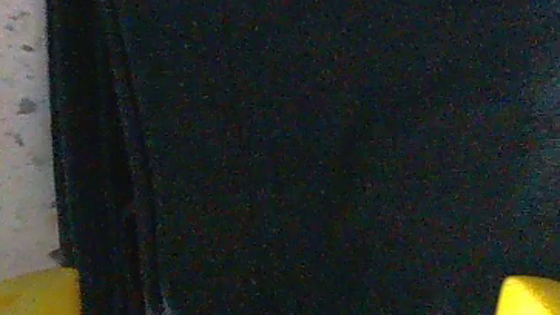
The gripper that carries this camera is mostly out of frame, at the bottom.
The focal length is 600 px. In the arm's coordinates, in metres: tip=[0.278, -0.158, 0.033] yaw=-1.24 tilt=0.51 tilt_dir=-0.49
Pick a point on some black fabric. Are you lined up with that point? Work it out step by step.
Black fabric: at (411, 28)
Spot straight below the gripper: (251, 257)
Offset right in the image ≈ 0.032 m
Offset up in the image ≈ 0.042 m
Image right, in the arm's axes = (cos(yaw), sin(yaw)) = (cos(-1.24), sin(-1.24)) = (0.325, -0.946)
Image up, in the arm's axes = (-sin(yaw), cos(yaw)) = (0.946, 0.325)
Move = offset right × image right + offset up × image up = 0.032 × (0.325, -0.946) + 0.042 × (0.946, 0.325) = (0.050, -0.017) m
Goal = tip + move = (0.278, -0.158) + (0.050, -0.017) = (0.328, -0.175) m
Length of the move = √(0.050² + (-0.017)²) = 0.053 m
Lined up (within 0.02 m)? 0.053 ≥ 0.02, so no
